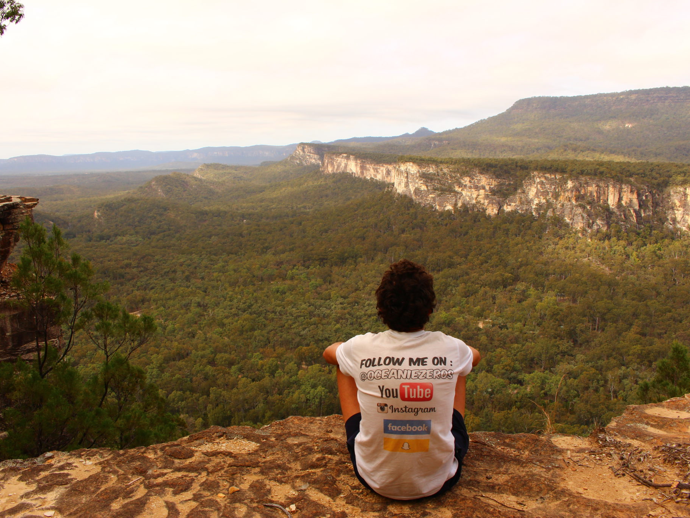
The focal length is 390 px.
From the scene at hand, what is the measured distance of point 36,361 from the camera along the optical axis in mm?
6794

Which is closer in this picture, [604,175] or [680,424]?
[680,424]

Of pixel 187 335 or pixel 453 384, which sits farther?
pixel 187 335

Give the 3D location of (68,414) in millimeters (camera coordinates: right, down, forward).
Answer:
(-4021, 2258, 5597)

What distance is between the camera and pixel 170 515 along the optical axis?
116 inches

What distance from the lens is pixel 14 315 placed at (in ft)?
22.7

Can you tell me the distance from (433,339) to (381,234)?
57.3 m

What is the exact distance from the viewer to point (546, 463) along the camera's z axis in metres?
3.60

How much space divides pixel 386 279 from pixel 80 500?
313cm

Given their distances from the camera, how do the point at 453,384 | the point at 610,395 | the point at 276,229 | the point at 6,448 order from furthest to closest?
the point at 276,229 → the point at 610,395 → the point at 6,448 → the point at 453,384

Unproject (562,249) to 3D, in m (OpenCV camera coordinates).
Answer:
(26.04, -1.10, 47.49)

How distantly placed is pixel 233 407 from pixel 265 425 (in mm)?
17903

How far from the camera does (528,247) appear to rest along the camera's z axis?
49.7m

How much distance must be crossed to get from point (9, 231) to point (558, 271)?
45744mm

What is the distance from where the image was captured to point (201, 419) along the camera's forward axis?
19.6 meters

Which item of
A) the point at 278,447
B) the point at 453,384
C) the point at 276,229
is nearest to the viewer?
the point at 453,384

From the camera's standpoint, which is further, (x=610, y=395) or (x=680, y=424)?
(x=610, y=395)

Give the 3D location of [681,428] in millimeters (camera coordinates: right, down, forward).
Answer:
(3559, 1788, 4224)

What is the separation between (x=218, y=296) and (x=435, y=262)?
25813 mm

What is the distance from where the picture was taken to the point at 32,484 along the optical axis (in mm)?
3433

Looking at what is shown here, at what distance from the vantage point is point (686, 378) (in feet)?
28.1

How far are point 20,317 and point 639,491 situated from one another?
9051 millimetres

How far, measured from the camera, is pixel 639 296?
35.3m
